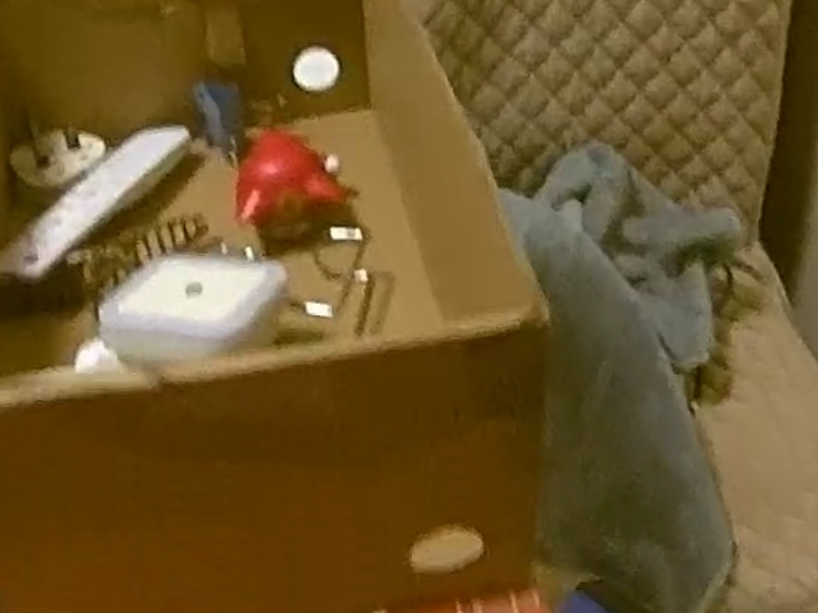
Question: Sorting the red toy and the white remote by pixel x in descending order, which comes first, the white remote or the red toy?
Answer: The red toy

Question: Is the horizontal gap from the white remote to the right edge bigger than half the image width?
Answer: Yes

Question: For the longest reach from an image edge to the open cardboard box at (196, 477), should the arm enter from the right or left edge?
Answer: Right

